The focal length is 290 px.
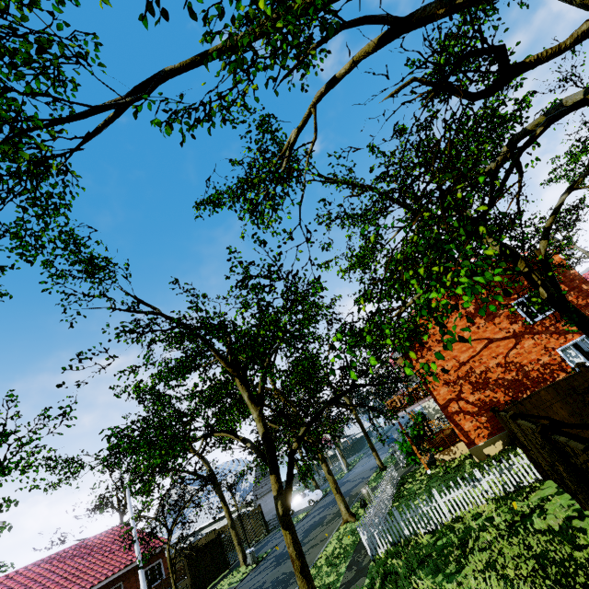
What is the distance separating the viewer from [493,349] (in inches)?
640

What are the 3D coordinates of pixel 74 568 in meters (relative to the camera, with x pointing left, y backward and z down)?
(16.22, -21.67, 20.15)

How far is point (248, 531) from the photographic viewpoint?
1084 inches

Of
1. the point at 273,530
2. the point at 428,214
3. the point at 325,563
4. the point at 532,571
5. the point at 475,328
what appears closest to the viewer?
the point at 428,214

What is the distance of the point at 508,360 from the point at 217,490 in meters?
23.4

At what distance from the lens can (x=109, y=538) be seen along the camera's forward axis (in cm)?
2570

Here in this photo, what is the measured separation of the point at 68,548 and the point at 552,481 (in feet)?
111

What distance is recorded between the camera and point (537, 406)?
1072cm

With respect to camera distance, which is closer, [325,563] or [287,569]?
[325,563]

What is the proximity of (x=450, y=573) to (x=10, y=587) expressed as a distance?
28.4 metres

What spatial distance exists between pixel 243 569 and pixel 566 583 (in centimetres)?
2252

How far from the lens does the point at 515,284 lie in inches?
315

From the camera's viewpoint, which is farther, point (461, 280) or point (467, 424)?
point (467, 424)

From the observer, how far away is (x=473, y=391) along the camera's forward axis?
16.1 meters

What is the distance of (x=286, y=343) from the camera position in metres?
9.37

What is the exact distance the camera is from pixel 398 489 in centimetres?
1892

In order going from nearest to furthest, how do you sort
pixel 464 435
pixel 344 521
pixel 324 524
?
pixel 464 435, pixel 344 521, pixel 324 524

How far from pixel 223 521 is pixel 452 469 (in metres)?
28.8

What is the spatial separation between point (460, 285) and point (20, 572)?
34.3 m

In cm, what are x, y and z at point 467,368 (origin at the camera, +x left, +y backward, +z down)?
(-972, -1650, 415)

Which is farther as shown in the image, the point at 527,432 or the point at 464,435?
the point at 464,435

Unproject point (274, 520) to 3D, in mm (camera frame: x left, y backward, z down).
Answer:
(2091, -31125, 23879)

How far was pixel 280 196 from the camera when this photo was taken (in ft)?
39.4
